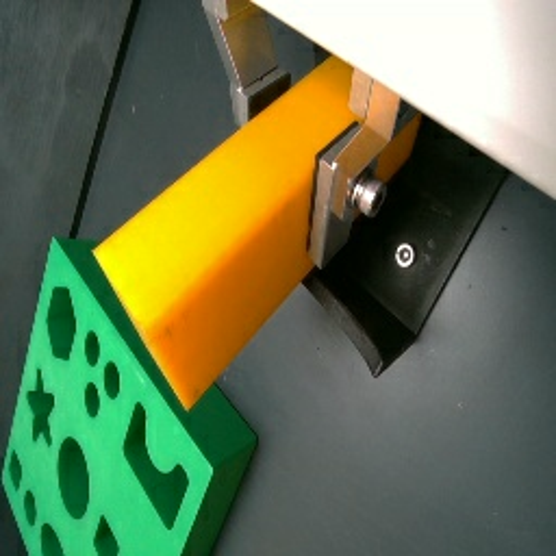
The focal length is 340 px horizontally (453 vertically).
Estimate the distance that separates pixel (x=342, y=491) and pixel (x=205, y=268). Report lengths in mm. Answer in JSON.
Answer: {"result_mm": 166}
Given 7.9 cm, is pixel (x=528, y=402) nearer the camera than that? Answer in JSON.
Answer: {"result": false}
